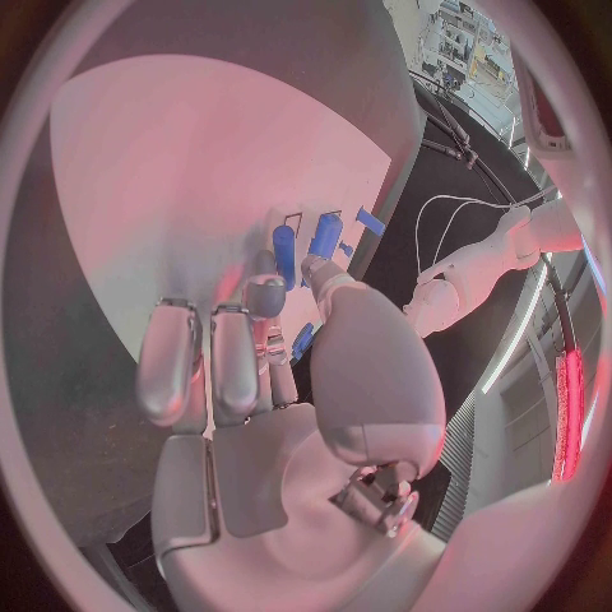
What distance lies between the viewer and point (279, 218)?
12.3 cm

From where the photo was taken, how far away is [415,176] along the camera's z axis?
20.13 inches

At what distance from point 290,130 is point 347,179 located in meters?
0.104

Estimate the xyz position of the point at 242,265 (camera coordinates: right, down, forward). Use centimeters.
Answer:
(-4.1, -2.3, 11.9)

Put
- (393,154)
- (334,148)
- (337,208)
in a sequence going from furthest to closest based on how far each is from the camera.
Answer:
(393,154) > (337,208) > (334,148)

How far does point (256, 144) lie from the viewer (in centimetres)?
7.7

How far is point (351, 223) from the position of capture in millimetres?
245

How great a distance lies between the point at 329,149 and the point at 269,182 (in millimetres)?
66

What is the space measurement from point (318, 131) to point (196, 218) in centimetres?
9.8

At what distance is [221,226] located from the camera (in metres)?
0.089

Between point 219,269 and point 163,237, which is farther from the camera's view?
point 219,269

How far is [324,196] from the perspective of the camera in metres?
0.154

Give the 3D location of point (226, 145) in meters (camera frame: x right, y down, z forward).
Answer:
(-0.036, -0.062, 0.065)

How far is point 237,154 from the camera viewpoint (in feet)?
0.238

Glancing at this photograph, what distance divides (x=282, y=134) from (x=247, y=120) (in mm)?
26

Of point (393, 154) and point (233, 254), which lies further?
point (393, 154)

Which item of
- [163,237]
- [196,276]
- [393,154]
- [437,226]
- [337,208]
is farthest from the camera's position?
[437,226]

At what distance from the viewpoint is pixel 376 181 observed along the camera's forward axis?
0.806 feet

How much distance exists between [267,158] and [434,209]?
2.357 feet

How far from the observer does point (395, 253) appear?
0.686 meters

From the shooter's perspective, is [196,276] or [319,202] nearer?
[196,276]

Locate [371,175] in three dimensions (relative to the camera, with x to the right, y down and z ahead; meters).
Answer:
(0.106, -0.155, 0.215)

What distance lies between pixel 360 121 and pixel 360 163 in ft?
0.151
